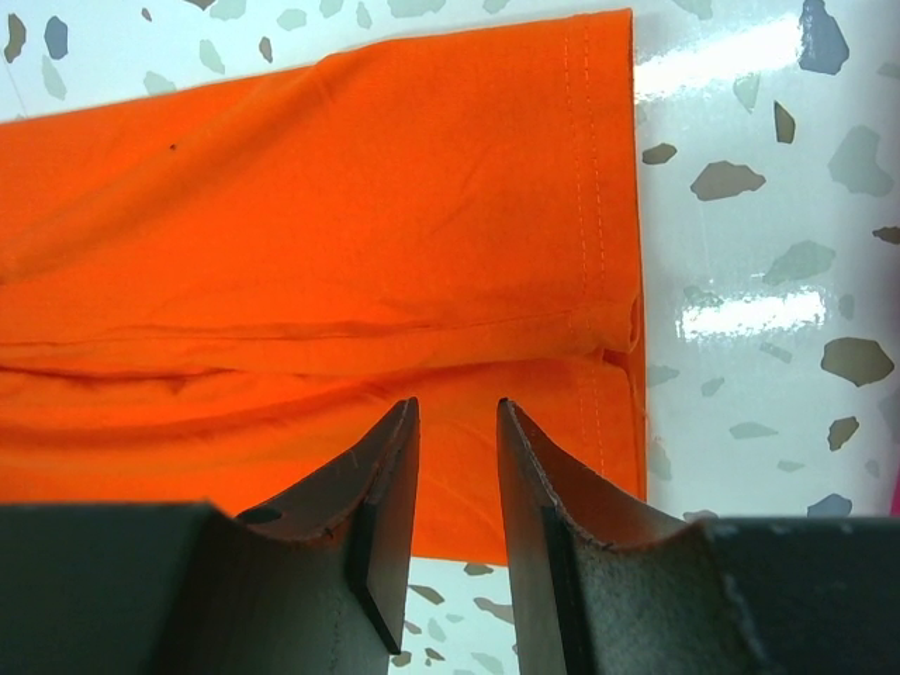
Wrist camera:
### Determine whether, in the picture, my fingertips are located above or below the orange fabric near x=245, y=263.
Below

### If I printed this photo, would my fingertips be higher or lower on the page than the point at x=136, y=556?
Higher

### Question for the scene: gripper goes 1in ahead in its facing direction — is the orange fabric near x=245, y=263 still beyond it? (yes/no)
Yes

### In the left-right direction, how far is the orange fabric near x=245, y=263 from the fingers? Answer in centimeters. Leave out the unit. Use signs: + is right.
-8.7

